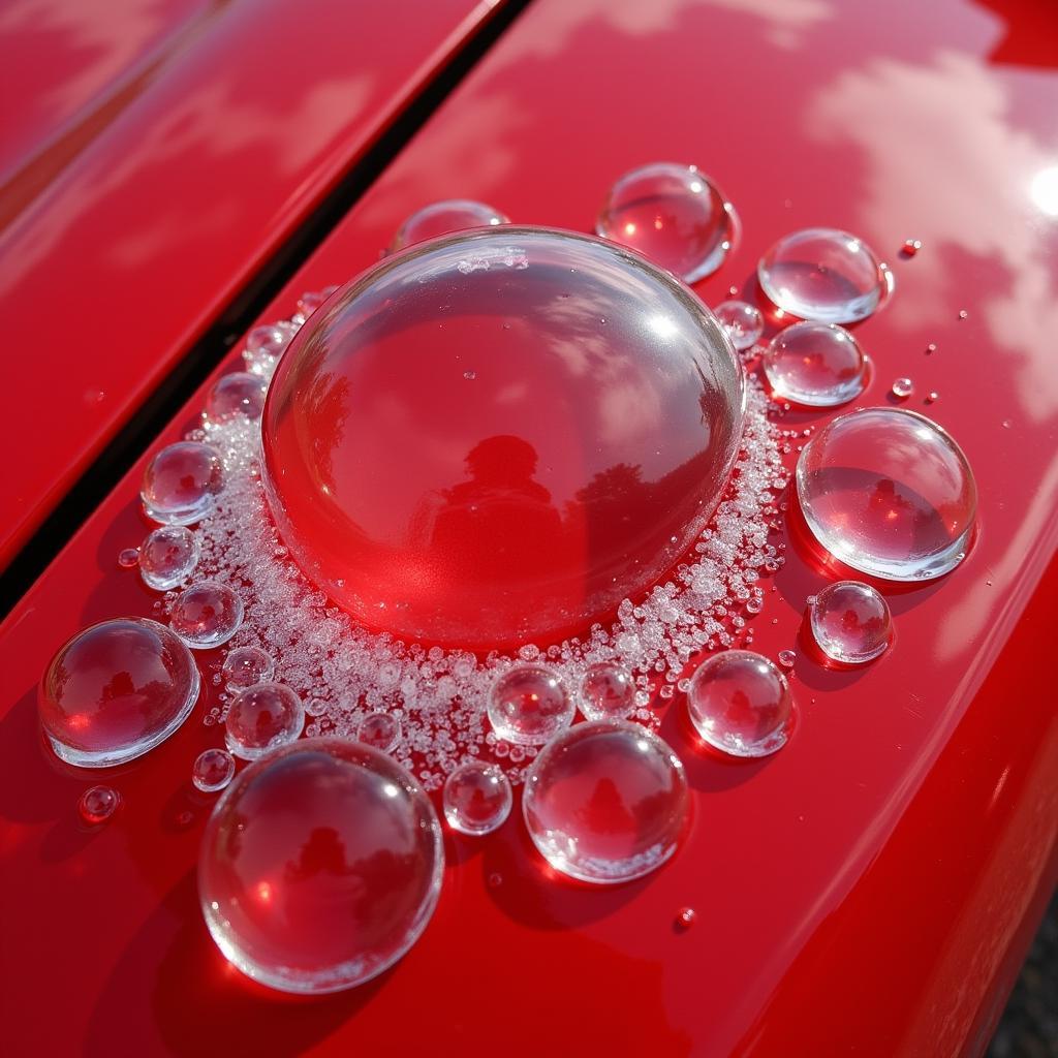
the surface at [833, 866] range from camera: 18.3 cm
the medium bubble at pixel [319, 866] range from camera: 17.6 cm
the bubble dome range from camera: 19.4 cm
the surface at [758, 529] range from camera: 21.1 cm
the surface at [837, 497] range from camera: 20.8 cm
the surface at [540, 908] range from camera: 18.1 cm
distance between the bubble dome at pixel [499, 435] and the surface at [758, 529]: 3.9 cm
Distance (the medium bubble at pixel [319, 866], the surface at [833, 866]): 5.8 cm
